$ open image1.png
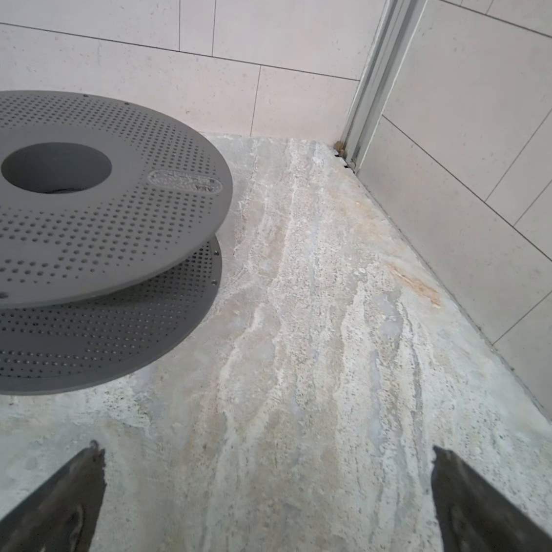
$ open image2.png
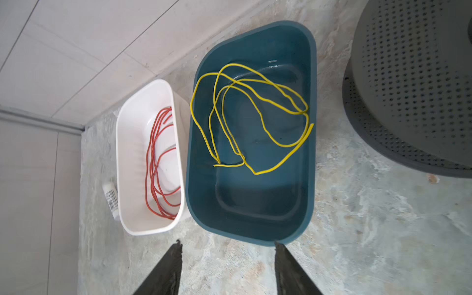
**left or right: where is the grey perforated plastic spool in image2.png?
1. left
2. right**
2

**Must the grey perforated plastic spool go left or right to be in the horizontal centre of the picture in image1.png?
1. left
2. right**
2

